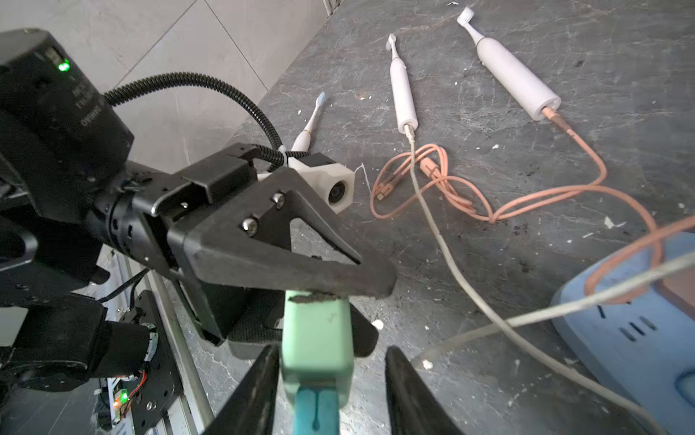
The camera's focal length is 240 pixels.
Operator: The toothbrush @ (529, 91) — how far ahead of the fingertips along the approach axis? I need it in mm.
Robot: Roughly 216mm ahead of the tips.
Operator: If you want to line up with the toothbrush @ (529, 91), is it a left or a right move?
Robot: Right, as far as I can tell.
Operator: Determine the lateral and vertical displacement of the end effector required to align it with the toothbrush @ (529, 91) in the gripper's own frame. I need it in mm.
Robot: It's 199mm right and 85mm up.
